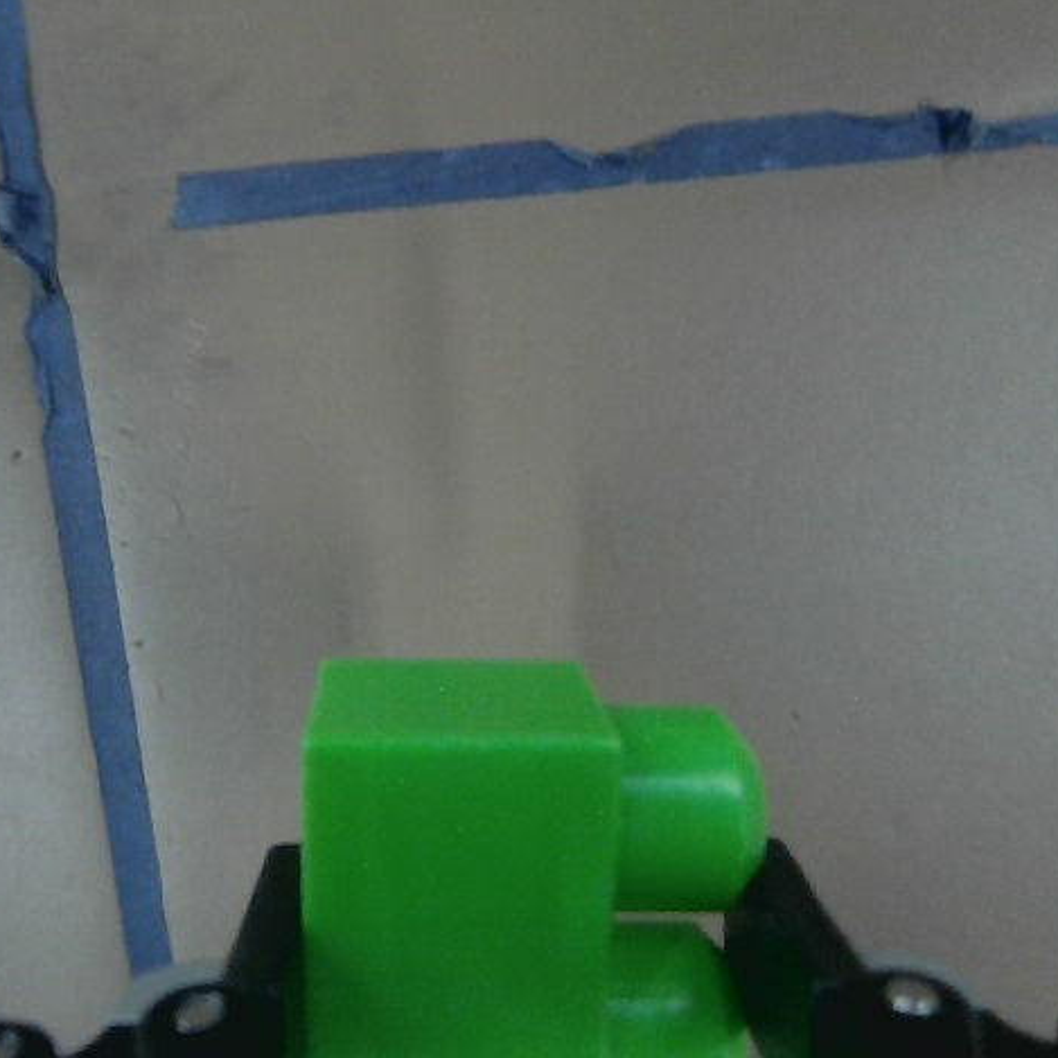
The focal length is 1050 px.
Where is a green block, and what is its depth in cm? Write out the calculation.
Location: (488, 808)
Endpoints: (305, 859), (756, 859)
Span in pixels = 756 - 305 = 451 px
True span ≈ 5.9 cm
Depth = focal length · true span / span in pixels = 1050 · 5.9 / 451 = 13.7 cm
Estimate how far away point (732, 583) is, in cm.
21.9
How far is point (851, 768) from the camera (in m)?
0.227
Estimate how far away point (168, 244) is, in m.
0.205
